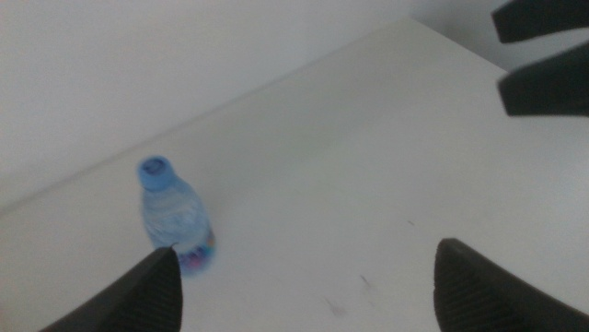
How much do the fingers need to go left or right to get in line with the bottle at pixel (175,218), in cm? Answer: Left: 12.4 centimeters
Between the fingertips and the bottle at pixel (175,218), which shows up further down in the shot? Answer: The fingertips
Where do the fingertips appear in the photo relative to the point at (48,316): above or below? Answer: Above
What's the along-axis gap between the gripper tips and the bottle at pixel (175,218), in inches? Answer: 10.8 inches
